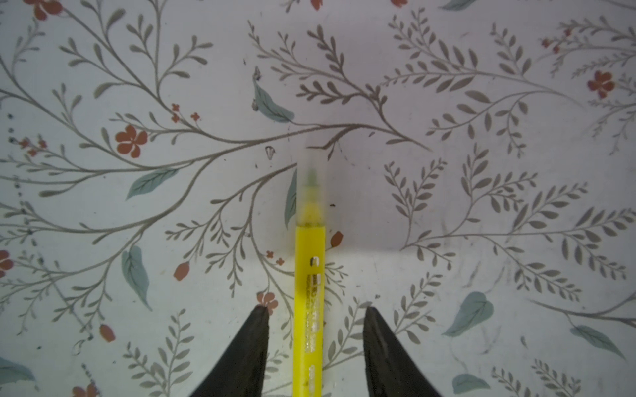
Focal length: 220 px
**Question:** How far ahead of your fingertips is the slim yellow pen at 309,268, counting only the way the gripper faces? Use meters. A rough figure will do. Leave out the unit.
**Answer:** 0.02

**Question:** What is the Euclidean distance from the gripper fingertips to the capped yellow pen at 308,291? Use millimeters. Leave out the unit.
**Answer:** 16

